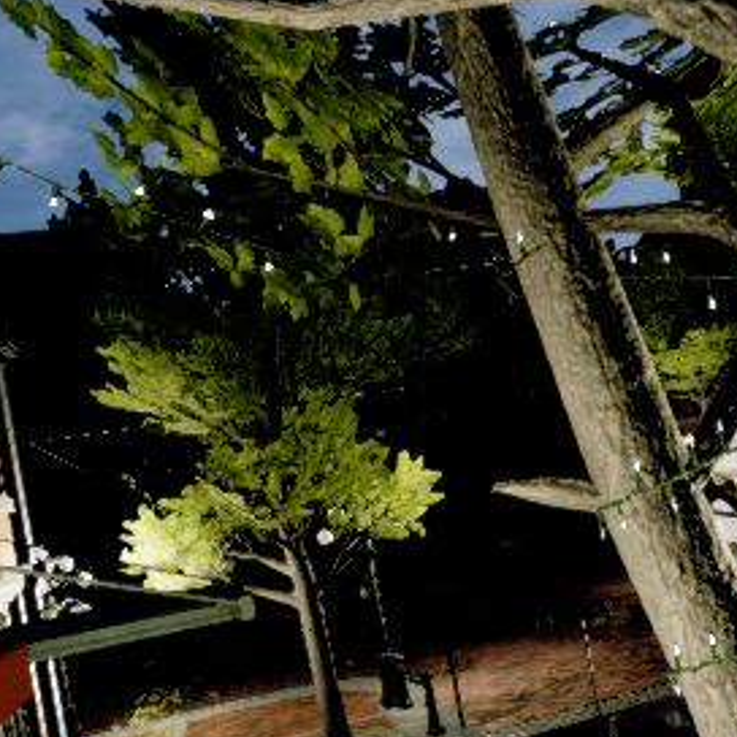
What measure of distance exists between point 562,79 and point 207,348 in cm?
741

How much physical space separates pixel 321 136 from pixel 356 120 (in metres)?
0.21

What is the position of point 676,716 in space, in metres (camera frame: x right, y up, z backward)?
(4.05, -4.59, -10.56)

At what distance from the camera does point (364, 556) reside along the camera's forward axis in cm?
1418

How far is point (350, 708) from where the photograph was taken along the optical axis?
1441 cm

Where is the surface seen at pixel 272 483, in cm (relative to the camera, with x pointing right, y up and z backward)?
(-122, -157, -1158)

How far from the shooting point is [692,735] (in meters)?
9.71

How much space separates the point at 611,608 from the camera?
64.9 feet

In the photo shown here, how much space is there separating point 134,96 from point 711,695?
3379mm

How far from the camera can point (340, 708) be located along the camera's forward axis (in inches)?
470

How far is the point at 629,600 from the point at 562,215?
63.4ft

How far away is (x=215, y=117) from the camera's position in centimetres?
612

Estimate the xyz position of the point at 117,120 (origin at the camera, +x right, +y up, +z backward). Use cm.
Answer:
(-110, 109, -424)

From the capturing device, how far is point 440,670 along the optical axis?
655 inches

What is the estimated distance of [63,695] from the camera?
15.2 meters

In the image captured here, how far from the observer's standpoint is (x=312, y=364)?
13.8 metres

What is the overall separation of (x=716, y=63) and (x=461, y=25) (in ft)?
88.5
